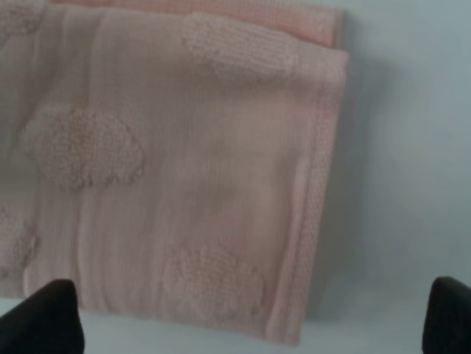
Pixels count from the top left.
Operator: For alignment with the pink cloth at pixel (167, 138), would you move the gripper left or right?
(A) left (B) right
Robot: (A) left
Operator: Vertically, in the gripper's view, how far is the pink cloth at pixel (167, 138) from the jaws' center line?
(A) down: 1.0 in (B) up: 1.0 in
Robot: (B) up: 1.0 in
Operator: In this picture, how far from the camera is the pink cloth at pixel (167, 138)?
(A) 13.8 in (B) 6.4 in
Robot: (B) 6.4 in
